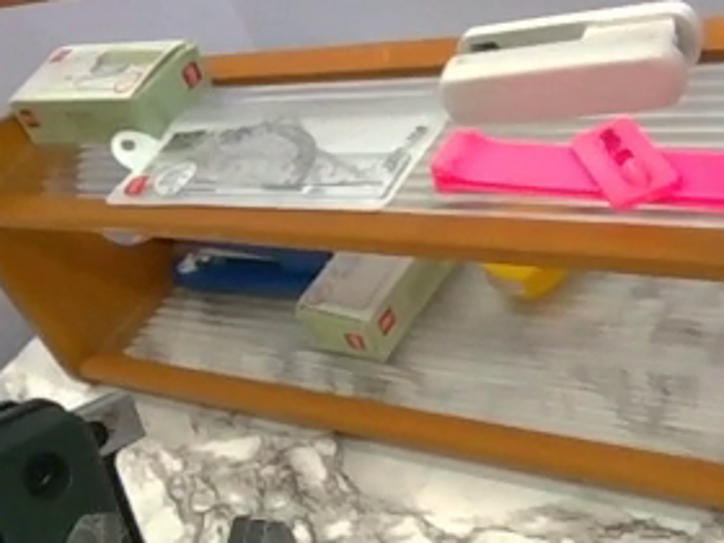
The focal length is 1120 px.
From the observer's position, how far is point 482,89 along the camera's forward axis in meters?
0.498

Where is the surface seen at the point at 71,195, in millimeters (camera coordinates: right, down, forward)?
(-161, -42, 612)

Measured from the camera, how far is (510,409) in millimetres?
592

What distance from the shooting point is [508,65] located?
492 mm

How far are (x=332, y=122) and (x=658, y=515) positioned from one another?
24.0 centimetres

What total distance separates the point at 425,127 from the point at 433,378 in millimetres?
163

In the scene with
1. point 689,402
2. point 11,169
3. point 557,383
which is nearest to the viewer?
point 689,402

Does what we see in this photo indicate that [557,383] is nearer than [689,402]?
No

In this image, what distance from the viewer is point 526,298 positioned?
651 millimetres

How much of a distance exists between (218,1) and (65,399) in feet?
1.234

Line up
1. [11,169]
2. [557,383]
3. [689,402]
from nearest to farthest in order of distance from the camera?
[689,402], [557,383], [11,169]

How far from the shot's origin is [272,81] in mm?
626

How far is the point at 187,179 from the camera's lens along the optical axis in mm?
567

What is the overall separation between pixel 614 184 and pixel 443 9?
382 mm

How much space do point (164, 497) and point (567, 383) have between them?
23.6 centimetres

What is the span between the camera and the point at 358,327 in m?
0.623

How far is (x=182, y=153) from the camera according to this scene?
1.943 feet

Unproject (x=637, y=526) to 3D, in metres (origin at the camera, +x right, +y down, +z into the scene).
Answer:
(0.123, 0.116, 0.513)

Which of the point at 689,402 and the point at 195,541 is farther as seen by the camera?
the point at 195,541

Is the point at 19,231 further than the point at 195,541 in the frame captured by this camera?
Yes

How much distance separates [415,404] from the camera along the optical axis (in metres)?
0.621

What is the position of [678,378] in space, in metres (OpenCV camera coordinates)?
(0.154, 0.054, 0.568)

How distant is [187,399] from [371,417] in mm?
143
